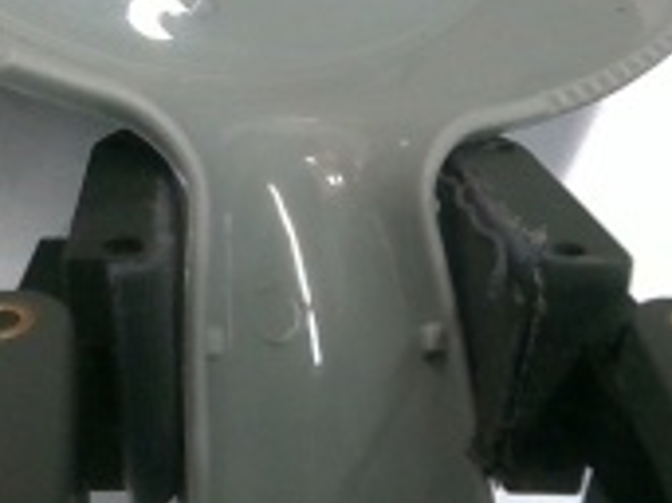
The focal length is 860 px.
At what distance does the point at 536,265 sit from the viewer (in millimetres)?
83

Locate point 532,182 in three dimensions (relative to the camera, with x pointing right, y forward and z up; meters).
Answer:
(0.022, 0.099, 0.008)

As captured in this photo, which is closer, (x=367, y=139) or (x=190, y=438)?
(x=190, y=438)

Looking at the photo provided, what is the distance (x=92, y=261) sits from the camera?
0.261 ft

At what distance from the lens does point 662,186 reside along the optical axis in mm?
167

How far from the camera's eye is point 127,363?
81 millimetres

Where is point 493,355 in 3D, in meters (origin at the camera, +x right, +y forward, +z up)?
(0.016, 0.089, -0.011)

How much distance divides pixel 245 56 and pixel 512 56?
0.130 feet

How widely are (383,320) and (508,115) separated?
0.034 m

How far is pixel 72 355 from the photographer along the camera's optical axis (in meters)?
0.073

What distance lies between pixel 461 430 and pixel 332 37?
7.0 cm

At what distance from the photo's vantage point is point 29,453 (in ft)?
0.199

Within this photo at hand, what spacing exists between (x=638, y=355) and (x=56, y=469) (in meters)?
0.052

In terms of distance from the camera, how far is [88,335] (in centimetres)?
8.1

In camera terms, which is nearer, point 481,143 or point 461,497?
point 461,497

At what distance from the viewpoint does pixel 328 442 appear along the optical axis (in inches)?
3.43

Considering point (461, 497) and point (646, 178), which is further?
point (646, 178)

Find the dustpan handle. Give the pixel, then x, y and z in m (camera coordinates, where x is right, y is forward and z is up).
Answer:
(328, 394), at (-0.001, 0.089, -0.015)
